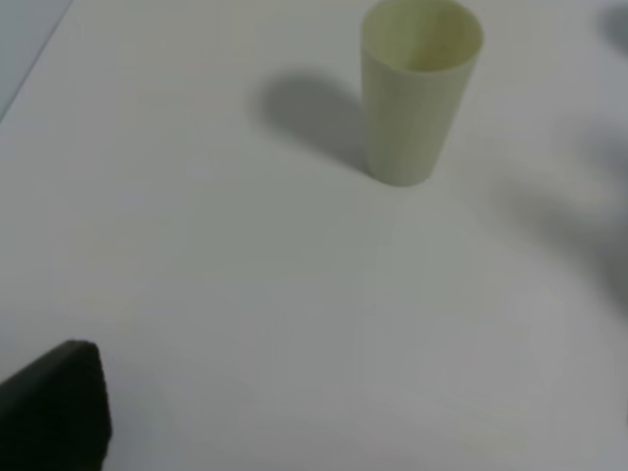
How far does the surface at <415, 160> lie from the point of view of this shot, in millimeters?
About 385 millimeters.

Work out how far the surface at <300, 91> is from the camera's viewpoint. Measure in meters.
About 0.470 meters.

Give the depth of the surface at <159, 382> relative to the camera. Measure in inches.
About 12.8 inches.

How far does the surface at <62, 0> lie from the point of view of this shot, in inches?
About 20.4 inches.

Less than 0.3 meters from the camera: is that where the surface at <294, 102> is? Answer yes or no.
No.

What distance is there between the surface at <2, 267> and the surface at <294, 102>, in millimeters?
About 216 millimeters.

